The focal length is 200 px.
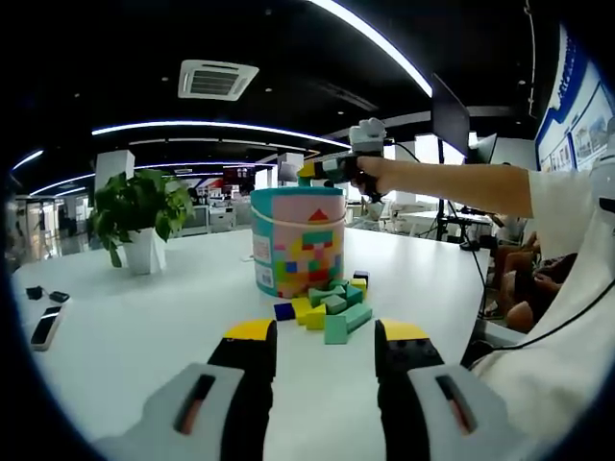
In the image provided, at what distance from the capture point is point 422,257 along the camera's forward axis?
1.951 ft

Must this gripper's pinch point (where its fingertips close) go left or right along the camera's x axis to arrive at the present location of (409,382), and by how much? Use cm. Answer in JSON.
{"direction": "right", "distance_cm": 3.5}

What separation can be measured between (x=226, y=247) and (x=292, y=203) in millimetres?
539

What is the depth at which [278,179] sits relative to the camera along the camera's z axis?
3.605 metres

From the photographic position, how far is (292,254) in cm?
34.7

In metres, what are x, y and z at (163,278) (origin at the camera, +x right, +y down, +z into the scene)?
(-0.408, 0.116, 0.401)

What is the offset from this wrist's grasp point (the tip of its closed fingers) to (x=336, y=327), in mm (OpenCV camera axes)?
(24, 76, 126)

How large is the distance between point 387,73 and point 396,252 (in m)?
3.000

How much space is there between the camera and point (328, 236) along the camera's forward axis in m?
0.360

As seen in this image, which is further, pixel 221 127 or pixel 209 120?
pixel 221 127

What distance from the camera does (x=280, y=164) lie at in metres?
3.551

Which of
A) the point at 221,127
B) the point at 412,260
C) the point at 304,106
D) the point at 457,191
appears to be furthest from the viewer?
the point at 221,127

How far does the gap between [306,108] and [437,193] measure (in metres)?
4.104

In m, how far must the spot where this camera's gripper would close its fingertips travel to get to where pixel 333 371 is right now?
0.123

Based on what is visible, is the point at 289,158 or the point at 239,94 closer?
the point at 239,94

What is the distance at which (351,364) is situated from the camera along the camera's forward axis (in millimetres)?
198

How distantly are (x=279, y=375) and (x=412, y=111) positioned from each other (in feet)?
14.612

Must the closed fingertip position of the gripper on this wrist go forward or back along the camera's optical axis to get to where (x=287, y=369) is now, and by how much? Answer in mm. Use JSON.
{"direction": "forward", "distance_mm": 65}

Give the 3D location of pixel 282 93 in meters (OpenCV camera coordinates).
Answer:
(-0.676, -2.433, 2.876)

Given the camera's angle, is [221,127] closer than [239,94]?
No

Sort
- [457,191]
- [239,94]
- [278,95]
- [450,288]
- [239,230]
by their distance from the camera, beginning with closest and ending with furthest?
[457,191]
[450,288]
[239,230]
[239,94]
[278,95]

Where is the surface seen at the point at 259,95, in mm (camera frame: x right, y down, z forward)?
(-1066, -2411, 2835)

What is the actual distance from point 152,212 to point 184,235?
2.380 meters

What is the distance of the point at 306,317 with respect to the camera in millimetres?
267

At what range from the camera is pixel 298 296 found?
363 mm

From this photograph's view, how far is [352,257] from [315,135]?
490.2 centimetres

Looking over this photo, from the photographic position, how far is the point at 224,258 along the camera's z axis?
1.949ft
